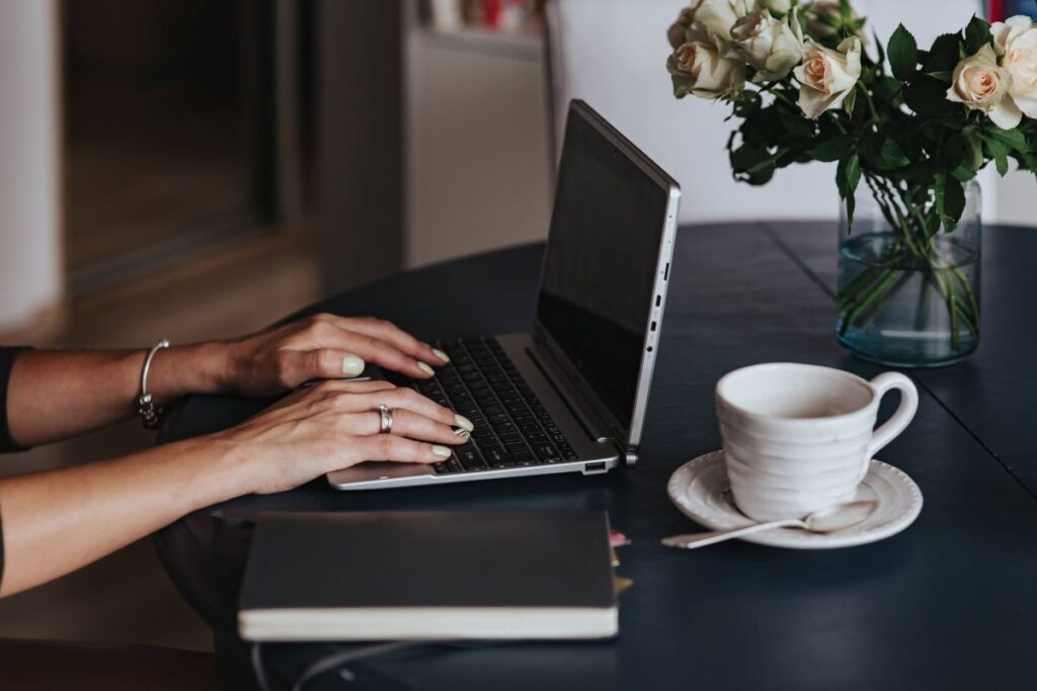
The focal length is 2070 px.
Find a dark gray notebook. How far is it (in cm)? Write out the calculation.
Pixel: (428, 576)
Edges: (245, 579), (612, 576)
Span in pixels = √((612 − 245)² + (579 − 576)²) = 367 px
Physical span ≈ 21.1 cm
Depth = focal length × physical span ÷ span in pixels = 2070 × 21.1 ÷ 367 = 119.0 cm
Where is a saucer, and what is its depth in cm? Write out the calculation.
Pixel: (721, 511)
Edges: (668, 494), (918, 513)
Span in pixels = √((918 − 668)² + (513 − 494)²) = 251 px
Physical span ≈ 15.7 cm
Depth = focal length × physical span ÷ span in pixels = 2070 × 15.7 ÷ 251 = 129.5 cm
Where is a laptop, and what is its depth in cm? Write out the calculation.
Pixel: (570, 334)
Edges: (486, 477), (651, 163)
Span in pixels = √((651 − 486)² + (477 − 163)²) = 355 px
Physical span ≈ 24.6 cm
Depth = focal length × physical span ÷ span in pixels = 2070 × 24.6 ÷ 355 = 143.4 cm
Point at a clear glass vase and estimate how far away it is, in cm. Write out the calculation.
Pixel: (908, 277)
Edges: (902, 184), (914, 364)
Span in pixels = √((914 − 902)² + (364 − 184)²) = 180 px
Physical span ≈ 13.5 cm
Depth = focal length × physical span ÷ span in pixels = 2070 × 13.5 ÷ 180 = 155.2 cm
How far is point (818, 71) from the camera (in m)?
1.390
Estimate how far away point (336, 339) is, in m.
1.533
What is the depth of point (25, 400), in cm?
156.1
